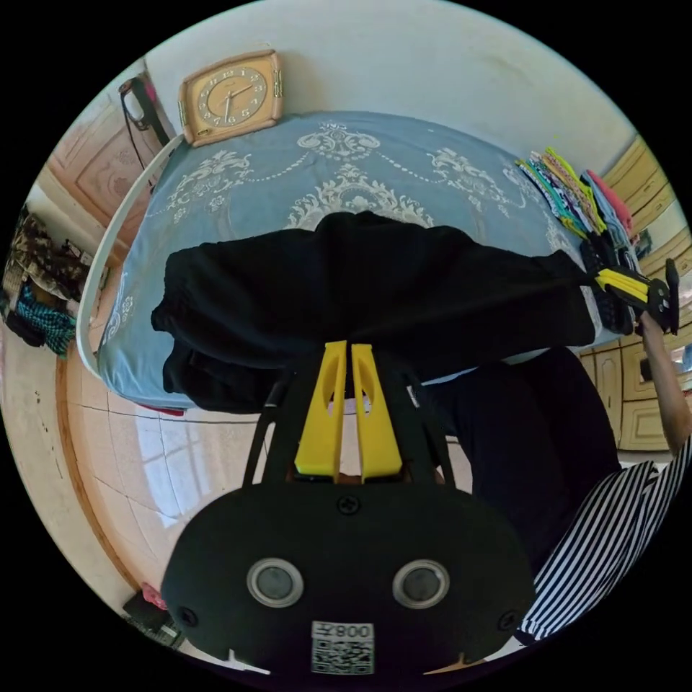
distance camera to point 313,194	0.396 m
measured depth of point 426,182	0.433 m
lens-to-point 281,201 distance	0.388 m
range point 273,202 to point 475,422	0.685 m
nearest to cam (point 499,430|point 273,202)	point 499,430
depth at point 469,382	0.427 m
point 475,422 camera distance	0.381 m
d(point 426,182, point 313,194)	0.323 m
